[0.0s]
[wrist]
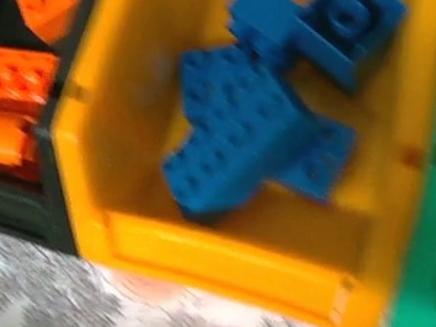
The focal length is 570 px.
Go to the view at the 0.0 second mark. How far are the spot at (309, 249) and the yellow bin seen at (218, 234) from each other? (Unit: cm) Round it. 5 centimetres.
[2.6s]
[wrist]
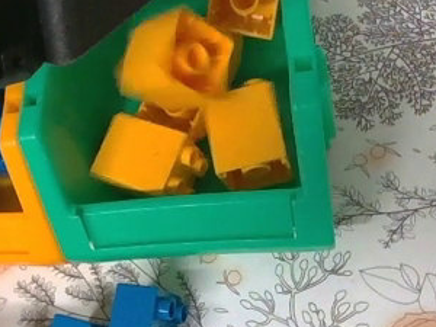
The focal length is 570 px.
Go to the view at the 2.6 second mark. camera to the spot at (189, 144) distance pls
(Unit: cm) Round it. 26 centimetres.
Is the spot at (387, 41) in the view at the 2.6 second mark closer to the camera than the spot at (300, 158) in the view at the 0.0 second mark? No.
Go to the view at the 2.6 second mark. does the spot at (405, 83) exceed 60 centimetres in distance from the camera No.
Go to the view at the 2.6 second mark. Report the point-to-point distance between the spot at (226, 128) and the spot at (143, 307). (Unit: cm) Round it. 9 centimetres.
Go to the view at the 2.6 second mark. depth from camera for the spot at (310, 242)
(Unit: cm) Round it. 23 centimetres.
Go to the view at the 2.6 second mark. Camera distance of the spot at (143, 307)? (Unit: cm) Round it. 24 centimetres.
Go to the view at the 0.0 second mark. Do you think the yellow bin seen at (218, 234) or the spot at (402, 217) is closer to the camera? The spot at (402, 217).
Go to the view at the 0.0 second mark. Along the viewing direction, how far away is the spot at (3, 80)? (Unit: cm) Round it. 29 centimetres.
